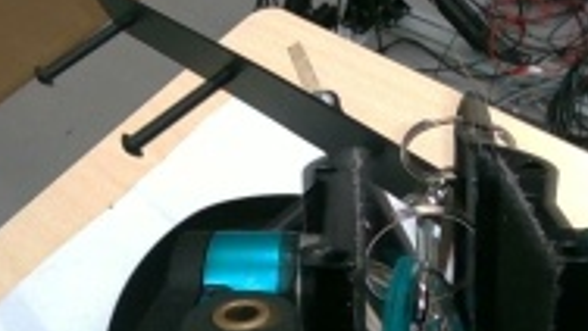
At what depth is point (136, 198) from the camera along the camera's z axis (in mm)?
480

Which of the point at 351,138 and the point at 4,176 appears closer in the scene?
the point at 351,138

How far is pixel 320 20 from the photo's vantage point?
153.2cm

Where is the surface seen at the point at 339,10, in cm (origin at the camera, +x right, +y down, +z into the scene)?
(10.5, -34.7, 153.0)

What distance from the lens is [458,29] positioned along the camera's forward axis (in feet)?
4.427

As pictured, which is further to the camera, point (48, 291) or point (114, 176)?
point (114, 176)

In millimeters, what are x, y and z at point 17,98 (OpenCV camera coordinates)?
(-714, -174, 1837)

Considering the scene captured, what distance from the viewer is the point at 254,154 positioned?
1.521 ft

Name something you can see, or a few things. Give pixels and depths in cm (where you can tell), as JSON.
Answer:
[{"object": "tray", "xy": [214, 54], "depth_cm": 22.8}, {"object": "teal tag", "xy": [398, 329]}]

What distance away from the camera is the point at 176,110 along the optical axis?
0.751 feet

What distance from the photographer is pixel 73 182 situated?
0.546m

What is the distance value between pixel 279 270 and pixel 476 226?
0.118 ft

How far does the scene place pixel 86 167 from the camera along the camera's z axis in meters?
0.553

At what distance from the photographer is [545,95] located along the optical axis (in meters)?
1.247

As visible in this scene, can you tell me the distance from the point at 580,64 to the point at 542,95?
0.092 meters

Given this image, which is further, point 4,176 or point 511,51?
point 4,176

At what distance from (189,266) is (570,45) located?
135.8 cm

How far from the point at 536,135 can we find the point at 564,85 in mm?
882
